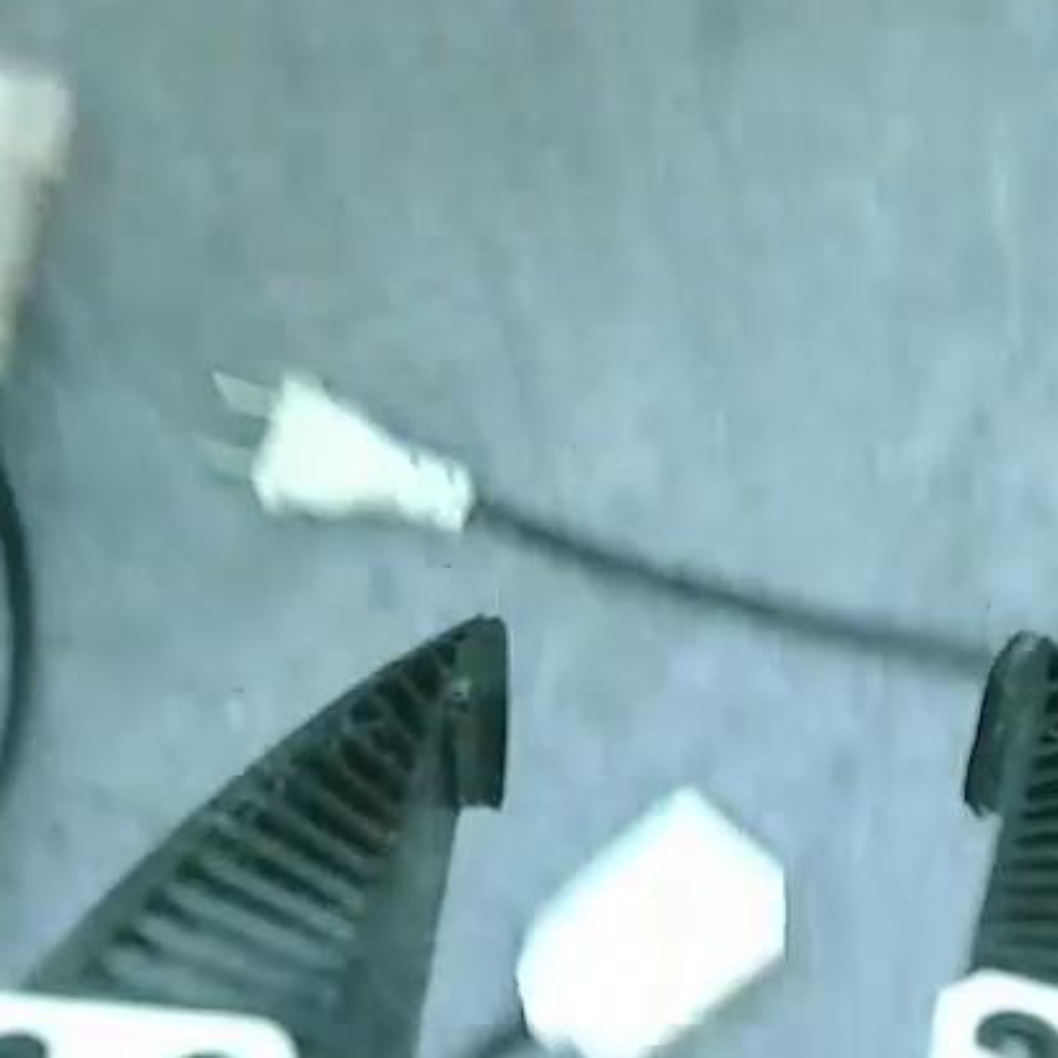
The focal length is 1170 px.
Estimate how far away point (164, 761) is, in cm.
24.7
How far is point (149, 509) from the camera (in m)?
0.240
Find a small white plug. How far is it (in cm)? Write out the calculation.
Location: (325, 462)
Edge pixels: (336, 518), (348, 402)
Span in pixels = sqrt((348 - 336)^2 + (518 - 402)^2) = 117 px
Actual span: about 2.3 cm
Depth = focal length * actual span / span in pixels = 1170 * 2.3 / 117 = 23.0 cm
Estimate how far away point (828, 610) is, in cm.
23.5
